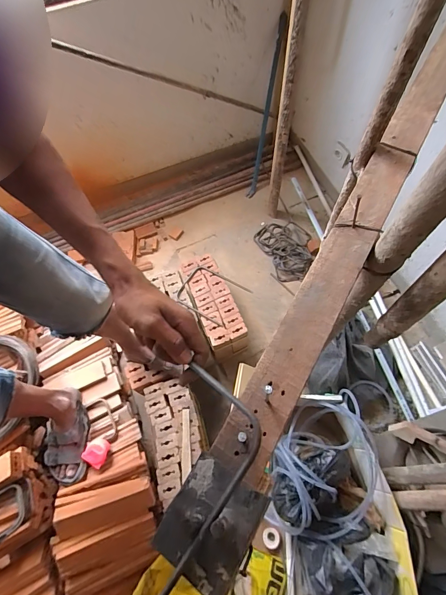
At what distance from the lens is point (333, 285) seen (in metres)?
0.433

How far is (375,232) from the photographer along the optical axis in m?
0.448

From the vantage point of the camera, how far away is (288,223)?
153.8 cm

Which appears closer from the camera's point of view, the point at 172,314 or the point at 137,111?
the point at 172,314

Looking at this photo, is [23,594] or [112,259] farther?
[23,594]

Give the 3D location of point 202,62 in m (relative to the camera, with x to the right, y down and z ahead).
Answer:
(-0.080, -0.924, 1.230)

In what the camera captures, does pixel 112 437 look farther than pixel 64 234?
Yes

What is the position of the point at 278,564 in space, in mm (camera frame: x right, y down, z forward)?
(168, 777, 1112)

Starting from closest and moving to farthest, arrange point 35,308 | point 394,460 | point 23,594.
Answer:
point 35,308
point 23,594
point 394,460

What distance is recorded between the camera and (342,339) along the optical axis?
43.79 inches

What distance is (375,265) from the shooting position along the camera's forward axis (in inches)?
17.85

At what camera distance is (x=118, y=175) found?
155.2 centimetres

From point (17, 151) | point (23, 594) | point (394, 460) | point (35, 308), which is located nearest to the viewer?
point (17, 151)

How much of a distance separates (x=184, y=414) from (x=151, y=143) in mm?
1099

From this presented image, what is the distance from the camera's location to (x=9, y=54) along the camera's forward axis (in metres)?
0.276

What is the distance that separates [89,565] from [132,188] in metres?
1.396

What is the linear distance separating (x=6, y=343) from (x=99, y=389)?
31.1cm

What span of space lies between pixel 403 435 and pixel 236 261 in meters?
0.872

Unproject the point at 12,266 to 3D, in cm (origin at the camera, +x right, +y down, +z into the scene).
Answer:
(-33.8, -5.5, 55.4)

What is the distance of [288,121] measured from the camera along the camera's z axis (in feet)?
3.626

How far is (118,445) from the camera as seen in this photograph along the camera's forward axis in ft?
3.598

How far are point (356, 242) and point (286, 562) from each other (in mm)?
1070

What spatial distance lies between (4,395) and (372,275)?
768mm
